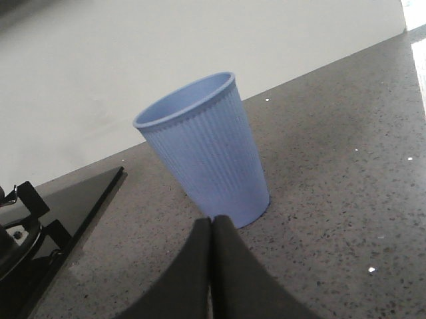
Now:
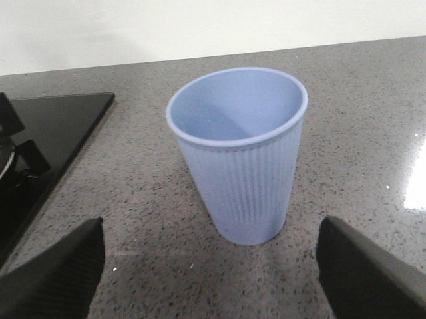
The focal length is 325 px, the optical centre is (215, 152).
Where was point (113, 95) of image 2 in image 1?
[122, 168]
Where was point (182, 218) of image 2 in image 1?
[183, 229]
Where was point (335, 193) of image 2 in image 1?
[311, 168]
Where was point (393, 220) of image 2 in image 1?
[363, 170]
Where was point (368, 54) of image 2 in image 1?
[328, 72]
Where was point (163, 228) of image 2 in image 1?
[167, 241]
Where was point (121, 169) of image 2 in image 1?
[130, 214]
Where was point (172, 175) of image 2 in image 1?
[173, 203]
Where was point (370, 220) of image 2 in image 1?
[343, 176]
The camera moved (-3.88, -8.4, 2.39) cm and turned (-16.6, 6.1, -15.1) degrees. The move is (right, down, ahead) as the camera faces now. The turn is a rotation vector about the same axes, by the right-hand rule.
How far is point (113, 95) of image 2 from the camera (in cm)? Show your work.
Match in image 1: (122, 168)
Lens distortion: small
With the camera's turn undone = (122, 168) rotated by (16.6, -6.1, 15.1) degrees = (91, 40)
Disparity in y = 40 - 95 = -55 px
Pixels from centre = 40 - 152 = -112 px
Depth = (focal length * move down - pixels from centre * move ahead) / disparity = (325 * (-8.4) - (-112) * 2.39) / (-55) = (-2730 - (-267.68)) / (-55) = -2462.32 / (-55) = 44.8 cm
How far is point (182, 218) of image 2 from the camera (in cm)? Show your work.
Match in image 1: (183, 229)
Lens distortion: small
With the camera's turn undone = (183, 229) rotated by (16.6, -6.1, 15.1) degrees = (142, 119)
Disparity in y = 119 - 218 = -99 px
Pixels from centre = 119 - 152 = -33 px
Depth = (focal length * move down - pixels from centre * move ahead) / disparity = (325 * (-8.4) - (-33) * 2.39) / (-99) = (-2730 - (-78.87)) / (-99) = -2651.13 / (-99) = 26.8 cm
